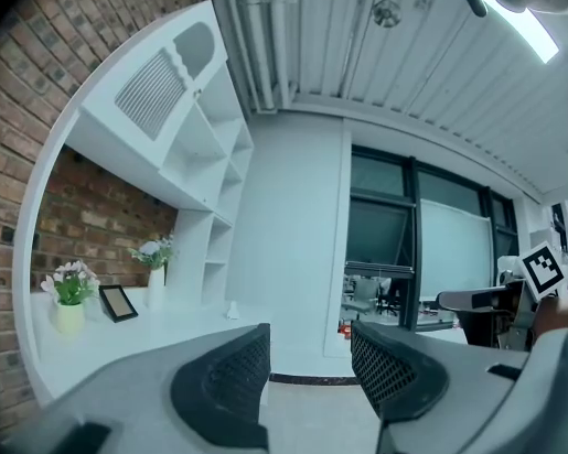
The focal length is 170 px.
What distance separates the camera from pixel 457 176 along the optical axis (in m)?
1.811

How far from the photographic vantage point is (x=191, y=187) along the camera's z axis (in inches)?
34.66

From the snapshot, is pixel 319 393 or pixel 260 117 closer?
pixel 319 393

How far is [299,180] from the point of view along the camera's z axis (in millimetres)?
1535

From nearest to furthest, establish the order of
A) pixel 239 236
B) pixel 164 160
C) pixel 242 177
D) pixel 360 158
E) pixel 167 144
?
pixel 167 144 < pixel 164 160 < pixel 242 177 < pixel 239 236 < pixel 360 158

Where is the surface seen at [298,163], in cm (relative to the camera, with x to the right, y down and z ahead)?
(13.0, -61.9, 157.9)

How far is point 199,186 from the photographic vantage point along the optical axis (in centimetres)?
88.0

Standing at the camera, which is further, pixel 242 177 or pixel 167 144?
pixel 242 177

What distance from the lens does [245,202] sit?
4.997 ft

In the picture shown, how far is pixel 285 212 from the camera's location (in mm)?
1469

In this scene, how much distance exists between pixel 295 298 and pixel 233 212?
2.693ft

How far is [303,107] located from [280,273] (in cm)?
177.3

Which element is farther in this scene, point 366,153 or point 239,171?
point 366,153

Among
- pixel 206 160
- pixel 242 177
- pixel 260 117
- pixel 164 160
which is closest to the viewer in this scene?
pixel 164 160

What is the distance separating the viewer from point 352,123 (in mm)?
1694

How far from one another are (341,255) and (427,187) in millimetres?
1770

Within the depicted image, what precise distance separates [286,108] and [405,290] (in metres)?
2.395

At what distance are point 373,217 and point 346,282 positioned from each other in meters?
0.835

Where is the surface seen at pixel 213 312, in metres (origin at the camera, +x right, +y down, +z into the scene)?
(-0.369, 0.425, 0.767)

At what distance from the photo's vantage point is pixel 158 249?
0.632 m

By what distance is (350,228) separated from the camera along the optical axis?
5.875 ft

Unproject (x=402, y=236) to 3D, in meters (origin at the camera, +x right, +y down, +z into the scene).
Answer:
(1.438, 0.094, 1.738)

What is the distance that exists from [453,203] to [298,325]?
8.936 ft
